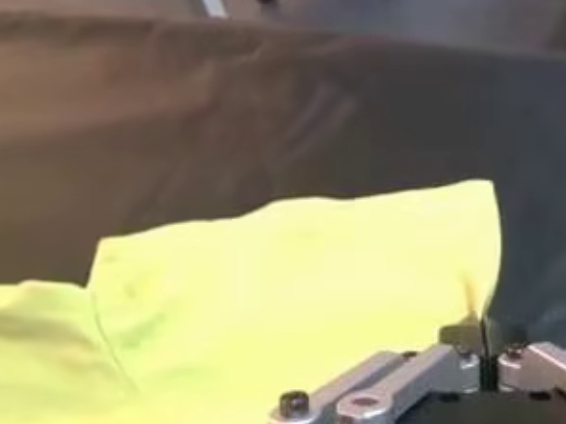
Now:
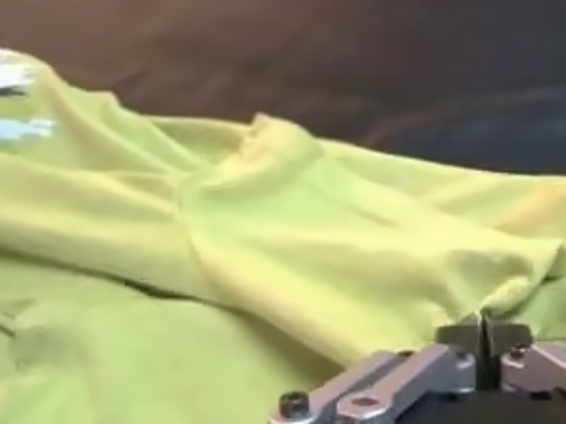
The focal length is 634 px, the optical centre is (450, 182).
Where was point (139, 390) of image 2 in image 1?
out of view
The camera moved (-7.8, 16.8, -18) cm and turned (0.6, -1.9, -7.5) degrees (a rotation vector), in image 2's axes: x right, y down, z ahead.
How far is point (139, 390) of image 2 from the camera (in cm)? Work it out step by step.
Same point in image 1: out of view, so can't triangulate
Depth ≈ 24.6 cm
